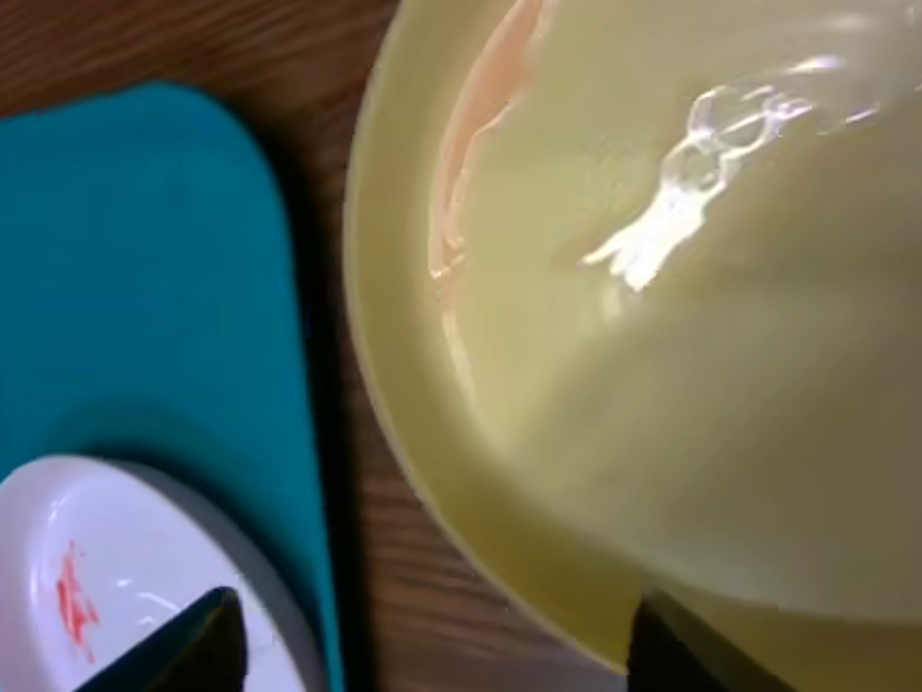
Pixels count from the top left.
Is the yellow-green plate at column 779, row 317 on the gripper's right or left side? right
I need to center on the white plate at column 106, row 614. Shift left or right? left
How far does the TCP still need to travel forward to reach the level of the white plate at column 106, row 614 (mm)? 142mm
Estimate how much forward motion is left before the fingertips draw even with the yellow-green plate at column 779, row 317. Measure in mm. 66mm
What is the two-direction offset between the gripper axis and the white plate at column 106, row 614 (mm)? 137mm to the left, 135mm down
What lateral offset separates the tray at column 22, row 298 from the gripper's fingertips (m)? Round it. 0.16m to the left
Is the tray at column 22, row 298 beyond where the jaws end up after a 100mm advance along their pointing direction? yes
